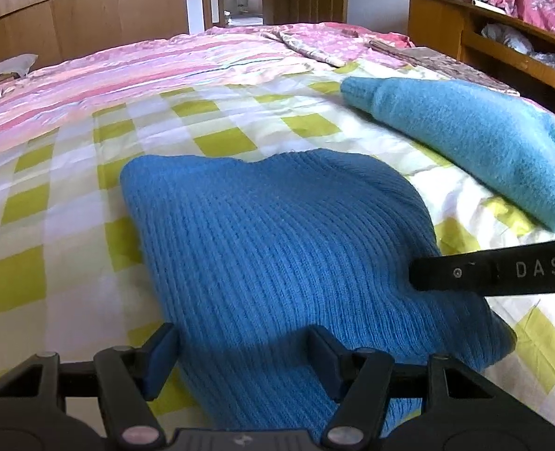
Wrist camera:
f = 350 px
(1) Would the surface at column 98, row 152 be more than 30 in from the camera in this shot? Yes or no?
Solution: no
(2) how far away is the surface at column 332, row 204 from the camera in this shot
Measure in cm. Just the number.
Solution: 20.6
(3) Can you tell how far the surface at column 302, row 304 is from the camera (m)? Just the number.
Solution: 0.154
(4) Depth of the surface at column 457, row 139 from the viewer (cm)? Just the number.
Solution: 33.5
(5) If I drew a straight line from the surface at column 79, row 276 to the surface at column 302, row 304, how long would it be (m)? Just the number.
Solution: 0.169
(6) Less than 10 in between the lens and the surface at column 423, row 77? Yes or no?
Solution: no
